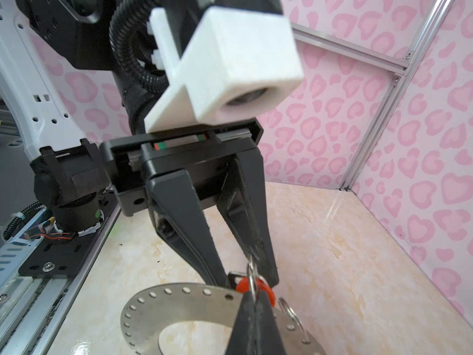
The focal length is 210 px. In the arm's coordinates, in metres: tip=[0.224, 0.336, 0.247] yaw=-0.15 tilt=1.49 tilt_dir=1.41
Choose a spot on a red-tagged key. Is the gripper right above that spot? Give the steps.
Red-tagged key: pixel (252, 287)
Spot straight below the gripper: below the image
Error right in the image ≈ 0.000 m
Error up in the image ≈ 0.005 m
Image right, in the arm's axes = (cos(yaw), sin(yaw)) = (cos(-0.15), sin(-0.15)) = (0.989, -0.149)
Image up, in the arm's axes = (-sin(yaw), cos(yaw)) = (0.149, 0.989)
Move = error right × image right + error up × image up = 0.000 × (0.989, -0.149) + 0.005 × (0.149, 0.989) = (0.001, 0.005) m
New position = tip + move = (0.224, 0.336) + (0.001, 0.005) = (0.225, 0.341) m
Length of the move = √(0.001² + 0.005²) = 0.005 m
Lined up (within 0.02 m)? 0.005 < 0.02, so yes
